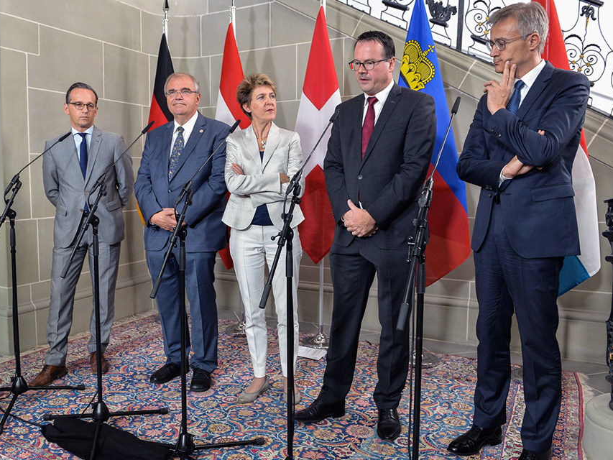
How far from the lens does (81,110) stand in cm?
338

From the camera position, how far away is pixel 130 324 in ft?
15.6

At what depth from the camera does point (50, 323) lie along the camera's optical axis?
3466 mm

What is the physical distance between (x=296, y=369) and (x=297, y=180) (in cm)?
174

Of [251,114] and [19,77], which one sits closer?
[251,114]

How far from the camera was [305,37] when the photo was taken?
15.4 ft

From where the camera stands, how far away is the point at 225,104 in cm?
451

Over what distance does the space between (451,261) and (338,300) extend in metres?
1.43

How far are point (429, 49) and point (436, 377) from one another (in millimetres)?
2167

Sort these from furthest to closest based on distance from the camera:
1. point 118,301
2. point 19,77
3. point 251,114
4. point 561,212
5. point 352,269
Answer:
point 118,301, point 19,77, point 251,114, point 352,269, point 561,212

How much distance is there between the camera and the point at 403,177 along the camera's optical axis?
8.57ft

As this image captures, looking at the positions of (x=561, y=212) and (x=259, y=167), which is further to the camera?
(x=259, y=167)

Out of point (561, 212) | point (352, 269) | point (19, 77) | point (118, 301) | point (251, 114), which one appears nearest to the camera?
point (561, 212)

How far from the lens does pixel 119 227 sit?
11.7 ft

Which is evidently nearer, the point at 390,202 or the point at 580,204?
the point at 390,202

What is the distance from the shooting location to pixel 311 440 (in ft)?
8.79

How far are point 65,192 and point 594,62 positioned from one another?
12.2ft

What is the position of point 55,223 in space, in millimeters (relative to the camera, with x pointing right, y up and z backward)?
(-1573, 43, -3436)

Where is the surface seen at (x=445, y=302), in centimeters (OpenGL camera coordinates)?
(107, -56, -433)

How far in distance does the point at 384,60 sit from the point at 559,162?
0.93 m

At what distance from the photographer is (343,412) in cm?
294

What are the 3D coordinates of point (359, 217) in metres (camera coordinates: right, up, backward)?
(0.25, 0.06, -2.64)

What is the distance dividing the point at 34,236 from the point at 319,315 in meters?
2.27
